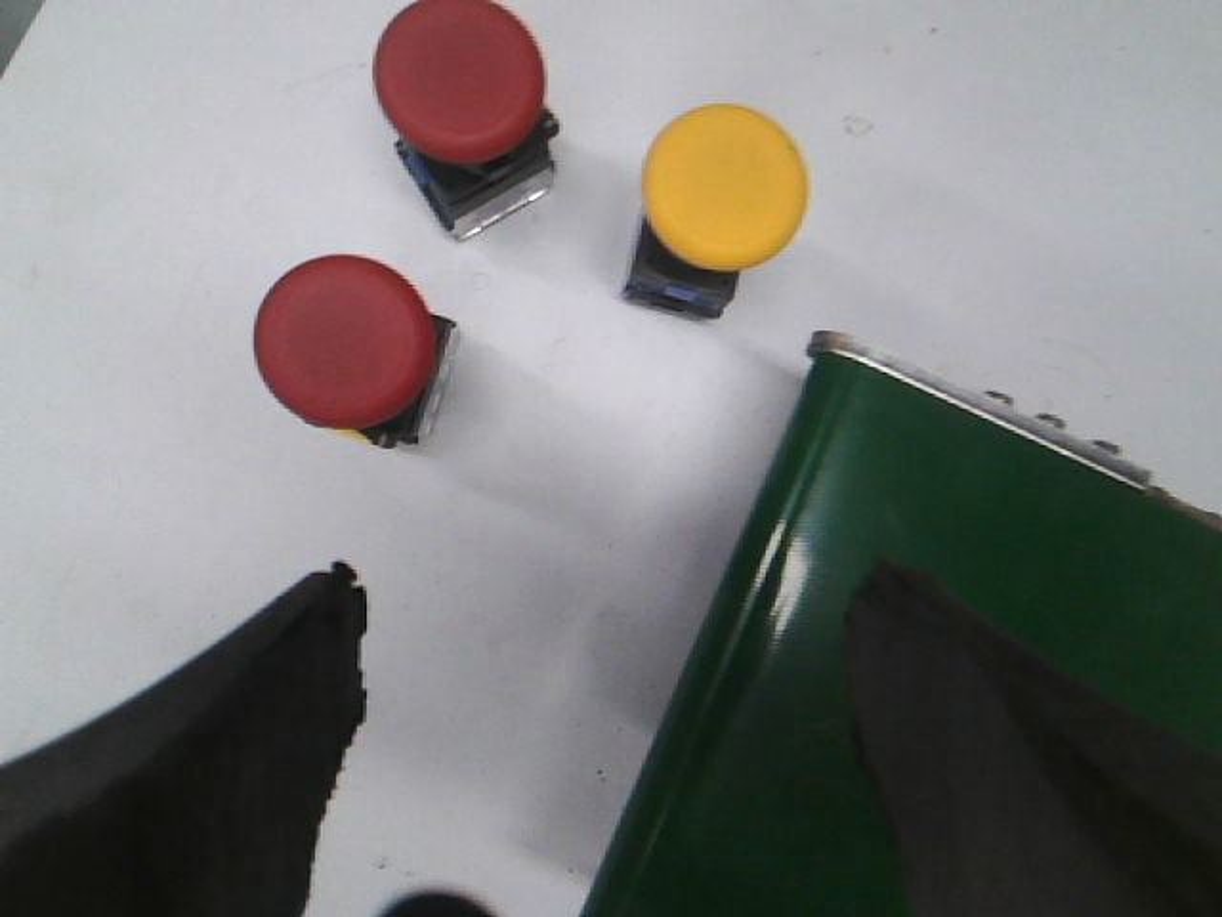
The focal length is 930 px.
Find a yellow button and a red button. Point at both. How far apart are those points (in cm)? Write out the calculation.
Yellow button: pixel (722, 182), depth ≈ 21.2 cm
Red button: pixel (455, 62), depth ≈ 21.0 cm
Offset in the image plane ≈ 6.5 cm
Depth offset = 21.2 − 21.0 = 0.2 cm
Distance = √(offset in the image plane² + depth offset²) = √(6.5² + 0.2²) = 6.5 cm
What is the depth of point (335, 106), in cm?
28.1
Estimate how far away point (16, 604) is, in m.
0.264
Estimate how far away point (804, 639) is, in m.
0.212
